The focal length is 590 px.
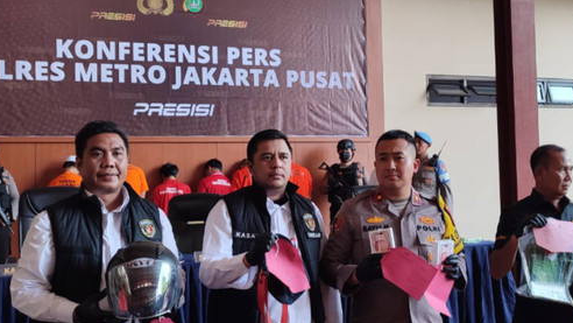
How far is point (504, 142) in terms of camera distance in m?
3.90

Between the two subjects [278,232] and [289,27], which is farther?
[289,27]

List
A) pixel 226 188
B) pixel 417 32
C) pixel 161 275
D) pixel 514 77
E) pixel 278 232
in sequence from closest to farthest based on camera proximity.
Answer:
pixel 161 275 → pixel 278 232 → pixel 514 77 → pixel 226 188 → pixel 417 32

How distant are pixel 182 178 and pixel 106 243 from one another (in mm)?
5089

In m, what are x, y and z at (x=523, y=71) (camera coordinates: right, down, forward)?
(1.56, -0.59, 3.81)

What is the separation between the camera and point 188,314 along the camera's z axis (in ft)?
10.9

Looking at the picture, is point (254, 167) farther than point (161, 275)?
Yes

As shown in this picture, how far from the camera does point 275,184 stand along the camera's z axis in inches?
79.8

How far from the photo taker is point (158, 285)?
1.56 m

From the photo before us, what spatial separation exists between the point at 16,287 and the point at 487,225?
7.36 metres

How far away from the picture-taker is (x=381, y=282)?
2012 millimetres

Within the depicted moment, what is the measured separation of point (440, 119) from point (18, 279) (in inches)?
273

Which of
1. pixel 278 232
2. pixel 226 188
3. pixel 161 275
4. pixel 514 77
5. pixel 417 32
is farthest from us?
pixel 417 32

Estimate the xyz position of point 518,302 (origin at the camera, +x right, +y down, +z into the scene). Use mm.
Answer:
(894, 542, 2246)

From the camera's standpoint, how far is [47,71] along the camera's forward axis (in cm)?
636

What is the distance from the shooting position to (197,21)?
6.89 meters

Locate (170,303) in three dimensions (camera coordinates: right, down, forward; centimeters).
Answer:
(-31, 38, 160)

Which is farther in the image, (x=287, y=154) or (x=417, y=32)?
(x=417, y=32)

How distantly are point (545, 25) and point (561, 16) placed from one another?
0.35 metres

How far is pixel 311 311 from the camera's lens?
2.01 metres

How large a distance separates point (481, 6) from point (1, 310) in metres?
7.27

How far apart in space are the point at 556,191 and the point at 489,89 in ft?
20.7

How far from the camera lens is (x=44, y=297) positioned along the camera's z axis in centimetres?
165
